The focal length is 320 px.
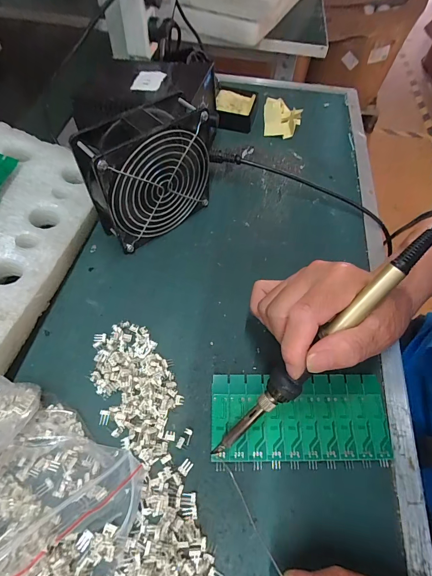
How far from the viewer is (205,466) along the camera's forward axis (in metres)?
0.244

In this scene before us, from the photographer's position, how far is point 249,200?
15.55 inches

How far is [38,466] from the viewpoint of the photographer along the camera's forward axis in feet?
0.781

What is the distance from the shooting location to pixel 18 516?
8.75 inches

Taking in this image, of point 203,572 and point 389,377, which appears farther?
point 389,377

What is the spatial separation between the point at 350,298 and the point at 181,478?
17.6cm

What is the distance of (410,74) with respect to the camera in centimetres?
217.5

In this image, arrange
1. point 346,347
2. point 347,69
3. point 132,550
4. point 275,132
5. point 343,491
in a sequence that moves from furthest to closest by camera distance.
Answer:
1. point 347,69
2. point 275,132
3. point 343,491
4. point 132,550
5. point 346,347

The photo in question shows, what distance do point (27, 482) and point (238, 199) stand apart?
0.334m

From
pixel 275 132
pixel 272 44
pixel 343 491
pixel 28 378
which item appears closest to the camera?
pixel 343 491

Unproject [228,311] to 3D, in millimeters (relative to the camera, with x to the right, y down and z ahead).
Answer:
(13, 23, 316)

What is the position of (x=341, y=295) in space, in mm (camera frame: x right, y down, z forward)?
(79, 4, 200)

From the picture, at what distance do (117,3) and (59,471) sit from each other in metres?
0.551

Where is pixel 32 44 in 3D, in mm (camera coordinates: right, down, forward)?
(-354, -470, 620)

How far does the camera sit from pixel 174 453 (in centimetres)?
24.6

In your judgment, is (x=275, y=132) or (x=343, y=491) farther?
(x=275, y=132)

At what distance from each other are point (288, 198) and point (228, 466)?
0.300 m

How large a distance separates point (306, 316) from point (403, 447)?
15.4 cm

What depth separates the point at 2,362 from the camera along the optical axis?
24.4 centimetres

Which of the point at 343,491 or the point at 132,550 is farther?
the point at 343,491

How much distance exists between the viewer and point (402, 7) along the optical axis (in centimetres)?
160.7

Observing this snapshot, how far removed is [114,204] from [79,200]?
7.4 cm

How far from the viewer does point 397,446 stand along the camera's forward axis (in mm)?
253
